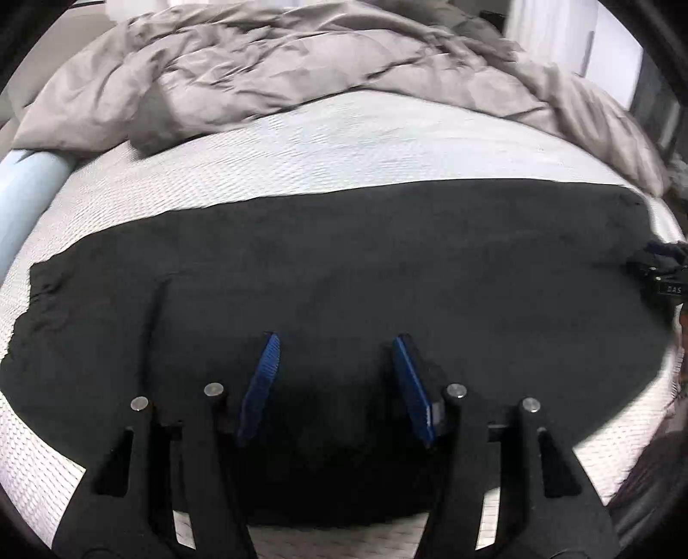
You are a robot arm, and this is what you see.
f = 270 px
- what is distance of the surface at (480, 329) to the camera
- approx. 14.8 centimetres
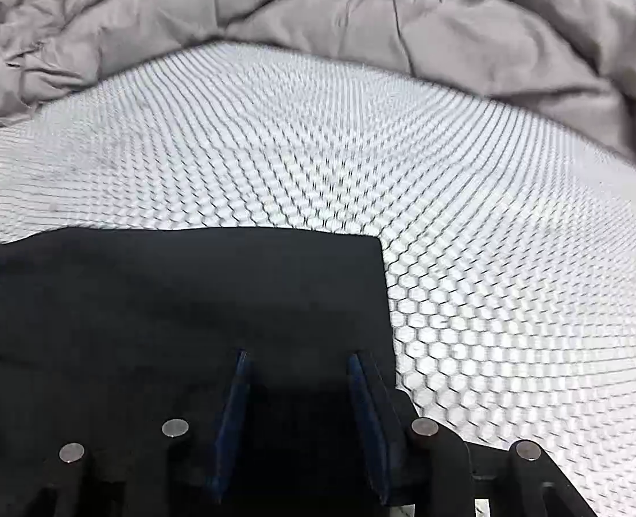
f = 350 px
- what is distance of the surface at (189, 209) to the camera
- approx. 20.2 centimetres
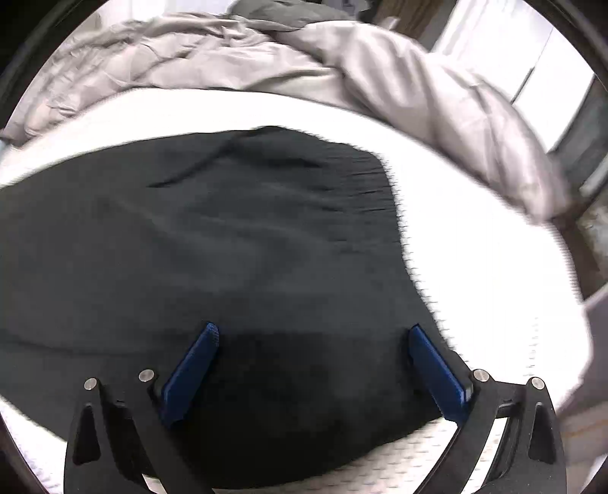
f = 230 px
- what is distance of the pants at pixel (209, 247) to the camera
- approx. 14.0 centimetres
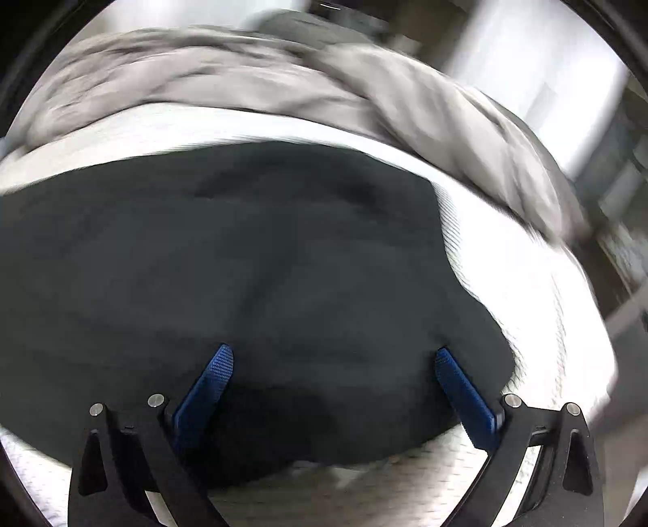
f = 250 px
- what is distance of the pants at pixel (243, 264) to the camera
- approx. 14.9 centimetres
